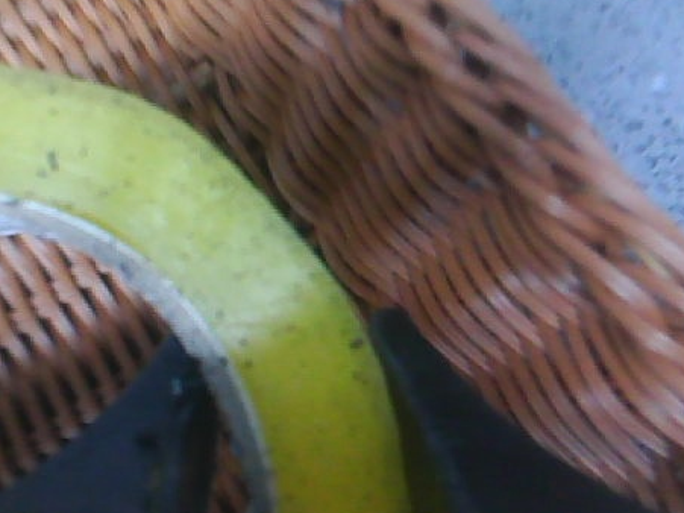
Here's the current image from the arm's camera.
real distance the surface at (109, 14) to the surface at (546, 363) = 4.8 inches.
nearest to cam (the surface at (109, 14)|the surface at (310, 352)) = The surface at (310, 352).
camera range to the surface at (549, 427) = 5.0 inches.
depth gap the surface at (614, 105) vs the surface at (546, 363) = 2.1 inches.
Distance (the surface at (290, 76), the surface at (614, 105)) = 3.2 inches.
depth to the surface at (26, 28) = 6.6 inches.
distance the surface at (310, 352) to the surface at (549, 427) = 2.2 inches.
